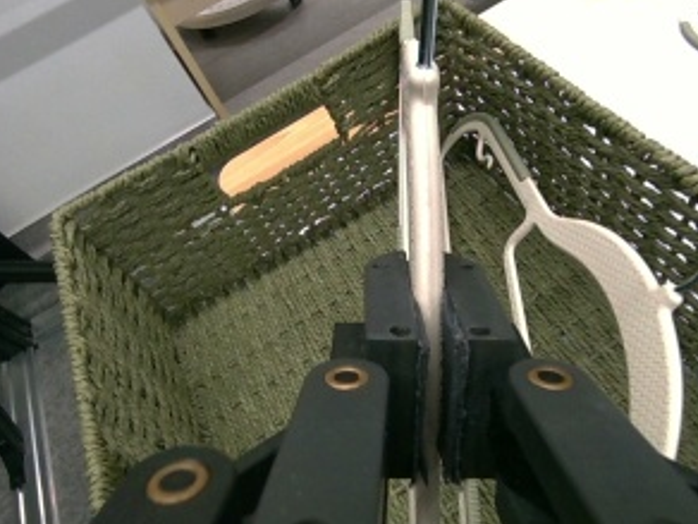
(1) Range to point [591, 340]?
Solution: 28.0 cm, roughly.
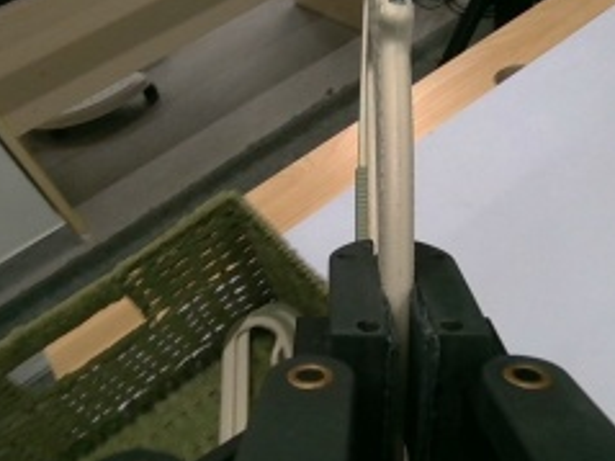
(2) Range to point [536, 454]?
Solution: 5.5 cm, roughly.
